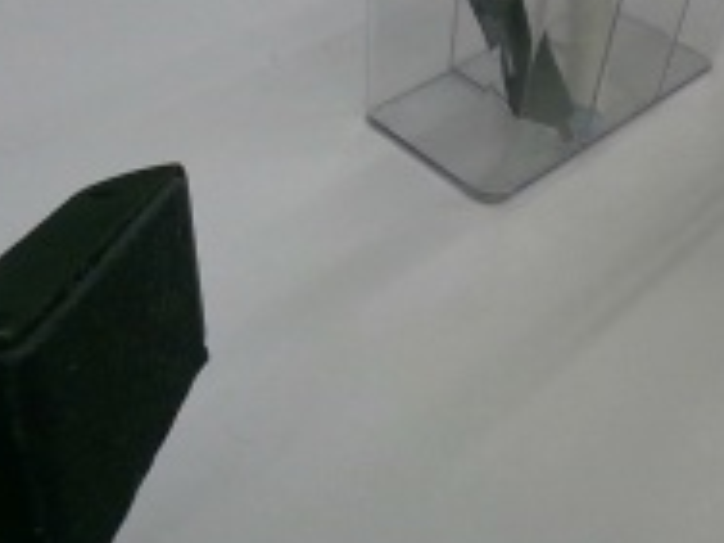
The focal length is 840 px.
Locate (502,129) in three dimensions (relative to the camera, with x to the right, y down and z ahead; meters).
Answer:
(0.039, -0.039, 0.227)

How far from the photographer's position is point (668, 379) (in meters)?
0.201

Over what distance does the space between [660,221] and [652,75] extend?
5.5 centimetres

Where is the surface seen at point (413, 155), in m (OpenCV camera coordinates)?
(0.017, -0.036, 0.261)

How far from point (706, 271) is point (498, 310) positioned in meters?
0.063

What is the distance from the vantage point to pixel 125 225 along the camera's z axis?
0.088m

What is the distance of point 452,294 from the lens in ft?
0.725

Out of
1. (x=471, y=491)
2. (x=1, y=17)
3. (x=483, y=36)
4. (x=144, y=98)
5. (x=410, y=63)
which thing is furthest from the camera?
(x=1, y=17)

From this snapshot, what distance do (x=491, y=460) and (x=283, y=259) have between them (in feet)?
0.263

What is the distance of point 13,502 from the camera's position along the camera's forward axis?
7.5cm

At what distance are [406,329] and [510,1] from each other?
85 millimetres

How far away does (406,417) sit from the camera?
0.638ft

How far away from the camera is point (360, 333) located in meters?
0.212

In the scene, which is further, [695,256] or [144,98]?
[144,98]

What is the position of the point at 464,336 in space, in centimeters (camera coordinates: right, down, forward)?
(2.6, 1.6, 21.1)

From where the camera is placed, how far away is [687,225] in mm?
239

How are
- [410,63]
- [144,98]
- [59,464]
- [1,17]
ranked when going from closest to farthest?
[59,464] → [410,63] → [144,98] → [1,17]

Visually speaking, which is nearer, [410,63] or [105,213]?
[105,213]

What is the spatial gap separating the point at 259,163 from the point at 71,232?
172 mm

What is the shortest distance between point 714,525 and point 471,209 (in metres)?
0.110

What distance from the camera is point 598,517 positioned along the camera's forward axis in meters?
0.176

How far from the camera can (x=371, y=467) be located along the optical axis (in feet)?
0.609

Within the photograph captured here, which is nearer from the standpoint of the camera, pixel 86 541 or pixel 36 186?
pixel 86 541
